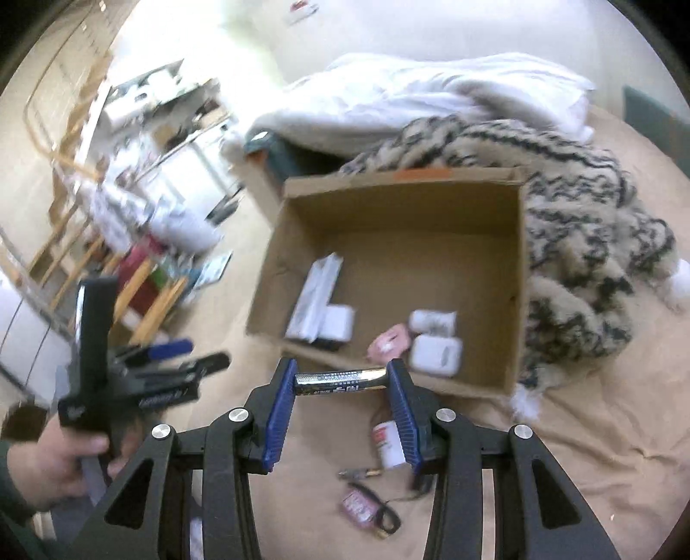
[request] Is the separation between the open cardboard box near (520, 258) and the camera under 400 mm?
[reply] yes
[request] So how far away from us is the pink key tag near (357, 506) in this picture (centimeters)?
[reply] roughly 19.8 cm
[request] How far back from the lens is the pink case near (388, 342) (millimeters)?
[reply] roughly 295 mm
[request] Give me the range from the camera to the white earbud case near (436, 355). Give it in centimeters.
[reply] roughly 26.2 cm
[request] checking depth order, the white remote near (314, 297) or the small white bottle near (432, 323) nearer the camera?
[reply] the small white bottle
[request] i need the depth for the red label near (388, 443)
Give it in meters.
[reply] roughly 0.228 m
